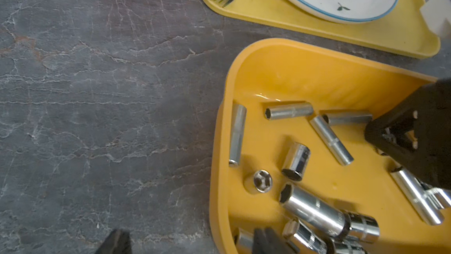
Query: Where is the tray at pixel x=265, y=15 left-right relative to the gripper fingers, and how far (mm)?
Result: right: 84 mm
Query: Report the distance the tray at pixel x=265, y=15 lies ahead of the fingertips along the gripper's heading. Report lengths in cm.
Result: 23.5 cm
